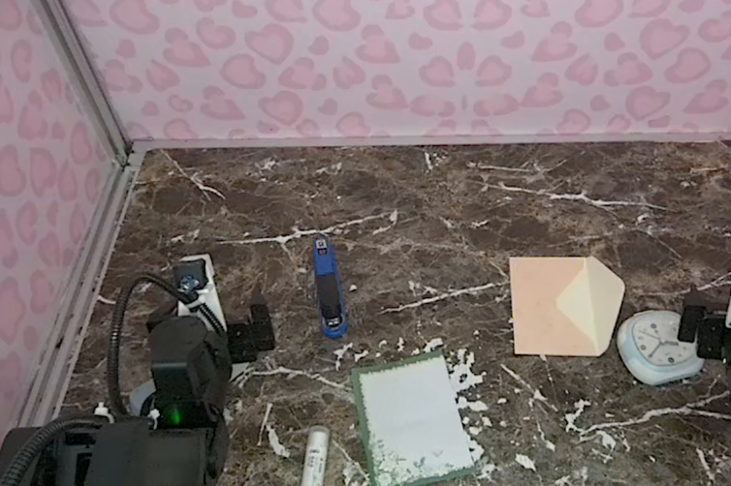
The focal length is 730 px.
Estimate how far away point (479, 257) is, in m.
1.086
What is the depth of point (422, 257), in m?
1.086
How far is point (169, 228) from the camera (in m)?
1.121
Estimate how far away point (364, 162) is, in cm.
120.9
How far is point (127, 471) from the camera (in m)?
0.479
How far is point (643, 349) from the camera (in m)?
0.952
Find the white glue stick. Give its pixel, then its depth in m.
(312, 482), 0.849 m
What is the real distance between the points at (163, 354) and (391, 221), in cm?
48.6
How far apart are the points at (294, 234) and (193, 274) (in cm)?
32.7
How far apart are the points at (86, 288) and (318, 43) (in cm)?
51.0
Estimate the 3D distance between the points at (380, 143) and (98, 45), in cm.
46.5
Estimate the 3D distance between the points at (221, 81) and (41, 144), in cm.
28.0
